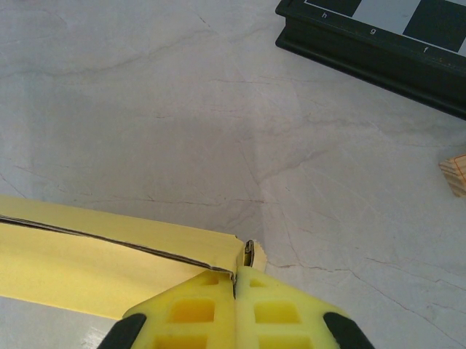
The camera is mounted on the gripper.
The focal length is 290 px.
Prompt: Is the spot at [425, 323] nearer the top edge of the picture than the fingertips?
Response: No.

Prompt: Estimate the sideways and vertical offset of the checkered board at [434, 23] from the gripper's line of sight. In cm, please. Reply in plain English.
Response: Along its own axes, the gripper should go toward the checkered board at [434, 23] by 15.0 cm right and 8.1 cm up.

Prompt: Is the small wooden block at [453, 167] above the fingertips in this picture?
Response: Yes.

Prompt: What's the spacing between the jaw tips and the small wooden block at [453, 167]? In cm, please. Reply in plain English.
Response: From the fingertips, the distance to the small wooden block at [453, 167] comes to 20.9 cm.

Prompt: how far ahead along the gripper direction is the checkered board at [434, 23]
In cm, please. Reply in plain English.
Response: Only counting the approach direction, the checkered board at [434, 23] is forward of the fingertip plane by 17.2 cm.

